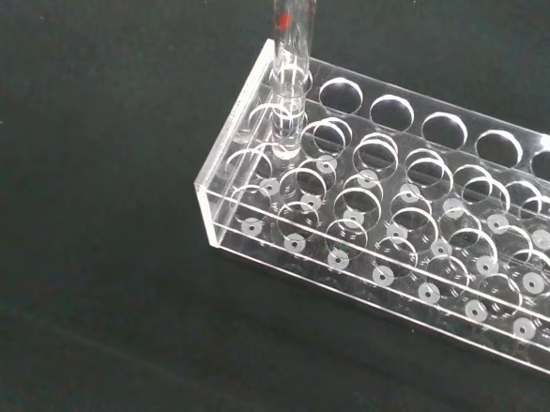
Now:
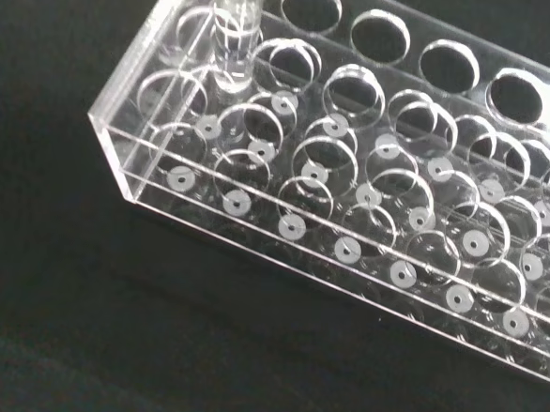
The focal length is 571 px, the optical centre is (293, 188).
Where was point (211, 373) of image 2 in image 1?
[283, 375]
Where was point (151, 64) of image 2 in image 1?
[232, 145]
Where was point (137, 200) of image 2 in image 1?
[220, 245]
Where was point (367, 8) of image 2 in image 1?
[381, 94]
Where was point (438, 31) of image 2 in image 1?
[435, 105]
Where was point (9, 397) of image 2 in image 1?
[134, 398]
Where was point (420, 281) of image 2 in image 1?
[442, 296]
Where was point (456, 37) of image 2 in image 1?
[448, 109]
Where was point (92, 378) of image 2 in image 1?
[194, 382]
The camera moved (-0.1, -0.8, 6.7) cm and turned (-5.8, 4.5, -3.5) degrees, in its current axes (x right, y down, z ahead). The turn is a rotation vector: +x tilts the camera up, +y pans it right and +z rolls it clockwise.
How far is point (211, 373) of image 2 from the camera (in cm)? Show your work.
Same point in image 1: (283, 375)
Lens distortion: small
Corrected for the turn = (283, 375) rotated by (5.8, -4.5, 3.5) degrees = (229, 311)
Disparity in y = 311 - 373 = -62 px
Pixels from centre = 311 - 188 = 123 px
Depth = (focal length * move down - pixels from centre * move ahead) / disparity = (571 * (-0.8) - 123 * 6.7) / (-62) = (-456.8 - 824.1) / (-62) = -1280.9 / (-62) = 20.7 cm
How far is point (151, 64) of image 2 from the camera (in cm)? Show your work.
Same point in image 1: (232, 145)
Lens distortion: small
Corrected for the turn = (232, 145) rotated by (5.8, -4.5, 3.5) degrees = (190, 80)
Disparity in x = 190 - 151 = 39 px
Pixels from centre = 190 - 293 = -103 px
Depth = (focal length * move right - pixels from centre * move ahead) / disparity = (571 * (-0.1) - (-103) * 6.7) / 39 = (-57.1 - (-690.1)) / 39 = 633 / 39 = 16.2 cm
